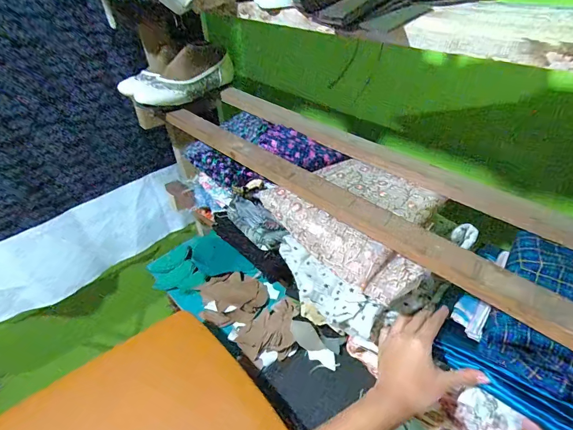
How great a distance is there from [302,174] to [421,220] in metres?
0.180

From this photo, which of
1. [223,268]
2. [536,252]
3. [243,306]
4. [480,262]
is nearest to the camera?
[480,262]

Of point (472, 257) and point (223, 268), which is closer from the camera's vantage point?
point (472, 257)

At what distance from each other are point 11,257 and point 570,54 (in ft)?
3.447

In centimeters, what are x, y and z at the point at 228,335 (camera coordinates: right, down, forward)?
(-14.3, 29.6, 84.6)

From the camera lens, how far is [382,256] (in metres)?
0.444

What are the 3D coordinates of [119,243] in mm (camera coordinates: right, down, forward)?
(-490, 83, 1011)

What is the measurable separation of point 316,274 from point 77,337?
90.6cm

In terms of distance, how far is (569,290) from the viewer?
371 mm

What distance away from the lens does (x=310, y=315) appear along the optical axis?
553mm

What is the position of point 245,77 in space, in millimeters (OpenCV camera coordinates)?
(-97, -325, 817)

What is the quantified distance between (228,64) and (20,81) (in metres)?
0.405

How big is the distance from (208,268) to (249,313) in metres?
0.203

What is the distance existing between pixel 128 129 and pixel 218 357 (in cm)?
64.0

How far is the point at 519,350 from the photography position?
13.89 inches

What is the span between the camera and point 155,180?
1.017m

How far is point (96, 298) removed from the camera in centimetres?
104.8

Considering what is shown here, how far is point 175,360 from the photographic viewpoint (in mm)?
793

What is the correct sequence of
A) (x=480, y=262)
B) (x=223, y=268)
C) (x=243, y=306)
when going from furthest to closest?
(x=223, y=268)
(x=243, y=306)
(x=480, y=262)

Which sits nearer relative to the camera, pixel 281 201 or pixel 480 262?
pixel 480 262

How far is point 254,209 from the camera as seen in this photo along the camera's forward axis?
65.6 centimetres

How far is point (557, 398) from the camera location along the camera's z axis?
0.352 metres

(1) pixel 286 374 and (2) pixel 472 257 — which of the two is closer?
(2) pixel 472 257
